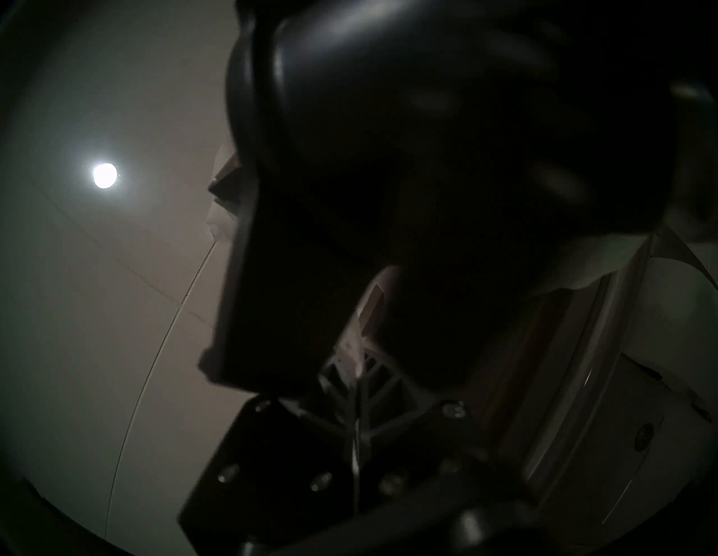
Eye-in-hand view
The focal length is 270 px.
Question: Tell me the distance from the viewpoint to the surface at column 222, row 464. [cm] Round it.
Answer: approximately 6 cm

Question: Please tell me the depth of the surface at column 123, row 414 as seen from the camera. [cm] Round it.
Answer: approximately 26 cm

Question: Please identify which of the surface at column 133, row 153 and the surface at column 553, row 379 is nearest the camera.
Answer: the surface at column 553, row 379

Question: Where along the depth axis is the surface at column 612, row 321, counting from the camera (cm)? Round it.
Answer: approximately 19 cm

